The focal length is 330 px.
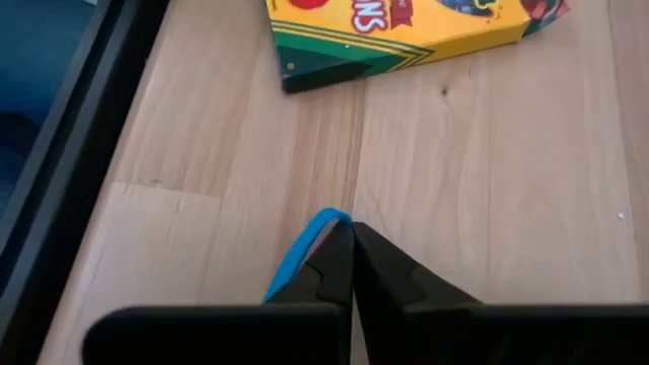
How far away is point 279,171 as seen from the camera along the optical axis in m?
0.120

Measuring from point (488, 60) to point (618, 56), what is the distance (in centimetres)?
5.0

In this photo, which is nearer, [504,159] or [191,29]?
[504,159]

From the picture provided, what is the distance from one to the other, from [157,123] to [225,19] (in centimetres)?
5.4

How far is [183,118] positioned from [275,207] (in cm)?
5.2

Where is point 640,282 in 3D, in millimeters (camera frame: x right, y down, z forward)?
(101, 32, 104)

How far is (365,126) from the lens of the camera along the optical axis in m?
0.124

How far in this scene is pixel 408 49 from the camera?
0.121 m

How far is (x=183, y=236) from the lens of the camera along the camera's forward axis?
114mm

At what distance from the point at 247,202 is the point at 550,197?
0.345ft

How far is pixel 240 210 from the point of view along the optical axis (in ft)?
0.379

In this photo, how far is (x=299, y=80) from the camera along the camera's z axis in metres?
0.122

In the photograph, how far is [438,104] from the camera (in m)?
0.125

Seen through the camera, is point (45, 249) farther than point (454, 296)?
Yes

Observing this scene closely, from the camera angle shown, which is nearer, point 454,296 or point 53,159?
point 454,296

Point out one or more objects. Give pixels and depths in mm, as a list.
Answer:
- crayon box (407, 24): 124 mm

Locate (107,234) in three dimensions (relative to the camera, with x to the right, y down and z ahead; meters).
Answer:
(-0.076, 0.019, 0.116)

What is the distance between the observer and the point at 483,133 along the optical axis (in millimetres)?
121
